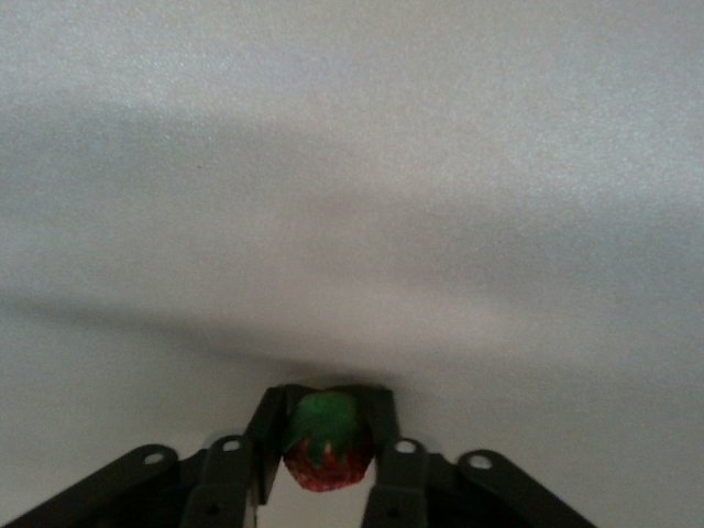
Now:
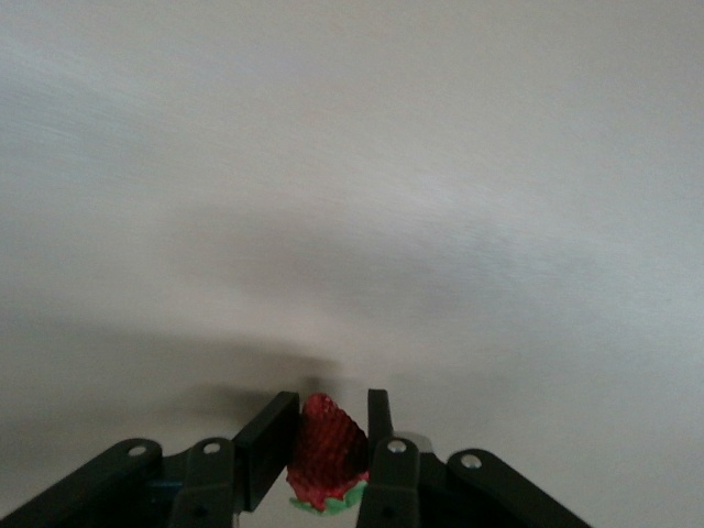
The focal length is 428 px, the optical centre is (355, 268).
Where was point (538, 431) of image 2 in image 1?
[657, 20]
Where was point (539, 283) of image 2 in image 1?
out of view
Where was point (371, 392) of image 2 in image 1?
on the gripper
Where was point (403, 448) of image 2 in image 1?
on the gripper
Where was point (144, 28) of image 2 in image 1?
out of view
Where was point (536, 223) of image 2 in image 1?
out of view
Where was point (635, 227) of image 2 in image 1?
out of view
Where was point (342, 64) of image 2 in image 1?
out of view
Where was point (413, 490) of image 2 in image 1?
on the gripper
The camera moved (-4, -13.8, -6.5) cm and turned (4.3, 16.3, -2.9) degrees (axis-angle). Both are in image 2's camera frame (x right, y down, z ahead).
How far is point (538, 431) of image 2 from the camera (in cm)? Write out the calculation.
Match in image 1: (657, 20)
Lens distortion: small
Corrected for the turn = (657, 20) rotated by (-4.3, -16.3, 2.9) degrees = (504, 101)
Parallax in y = 101 − 431 = -330 px
Pixels from centre = 101 − 268 = -167 px
Depth = (focal length × move down − pixels from centre × move ahead) ÷ parallax = (428 × (-13.8) − (-167) × (-6.5)) ÷ (-330) = (-5906.4 − 1085.5) ÷ (-330) = -6991.9 ÷ (-330) = 21.2 cm
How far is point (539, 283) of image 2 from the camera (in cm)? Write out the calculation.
Match in image 1: out of view, so can't triangulate
Estimated depth ≈ 19.5 cm
